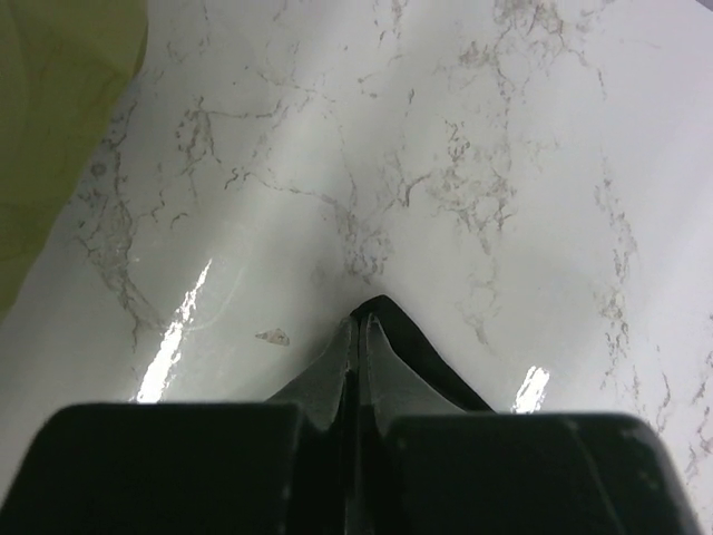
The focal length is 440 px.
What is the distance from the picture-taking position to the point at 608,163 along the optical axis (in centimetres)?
16.2

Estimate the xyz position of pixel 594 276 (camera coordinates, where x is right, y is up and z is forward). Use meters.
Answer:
(0.090, -0.003, 0.168)

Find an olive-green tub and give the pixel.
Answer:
[56,134]

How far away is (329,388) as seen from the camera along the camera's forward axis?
84mm

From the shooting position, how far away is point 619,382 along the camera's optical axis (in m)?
0.178

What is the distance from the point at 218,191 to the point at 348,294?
0.056 metres

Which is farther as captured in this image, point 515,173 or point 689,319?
point 689,319

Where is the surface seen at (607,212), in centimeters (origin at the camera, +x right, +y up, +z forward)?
(9.3, 2.2, 16.5)

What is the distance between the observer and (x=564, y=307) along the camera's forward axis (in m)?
0.168

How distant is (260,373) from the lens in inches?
6.09

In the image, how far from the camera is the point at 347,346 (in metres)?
0.111

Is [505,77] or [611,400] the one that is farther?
[611,400]

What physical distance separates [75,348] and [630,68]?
21.7 centimetres

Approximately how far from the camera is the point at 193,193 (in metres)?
0.142

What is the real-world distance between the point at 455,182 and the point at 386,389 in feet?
0.305

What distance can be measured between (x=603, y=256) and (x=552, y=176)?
3.8 centimetres

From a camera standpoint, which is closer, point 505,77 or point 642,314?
point 505,77

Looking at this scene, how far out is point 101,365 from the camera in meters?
0.146
